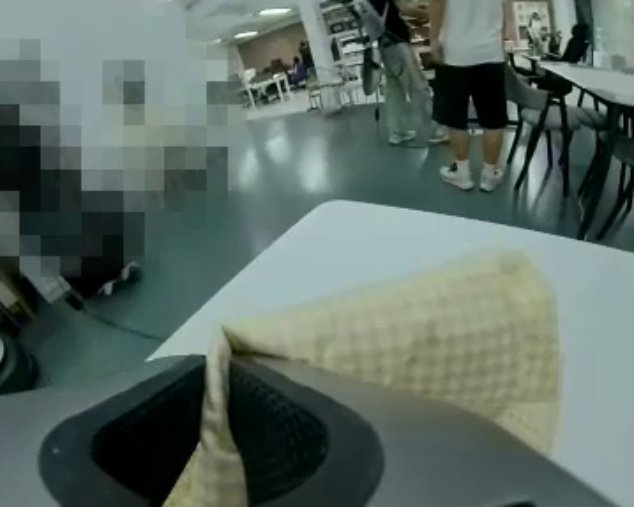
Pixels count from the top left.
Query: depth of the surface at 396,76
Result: 7.4 feet
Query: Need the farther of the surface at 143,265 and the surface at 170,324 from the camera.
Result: the surface at 143,265
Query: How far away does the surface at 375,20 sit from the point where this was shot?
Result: 6.2 feet
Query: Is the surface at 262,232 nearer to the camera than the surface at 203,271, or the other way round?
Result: the surface at 203,271
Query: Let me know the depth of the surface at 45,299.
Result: 4.4 feet
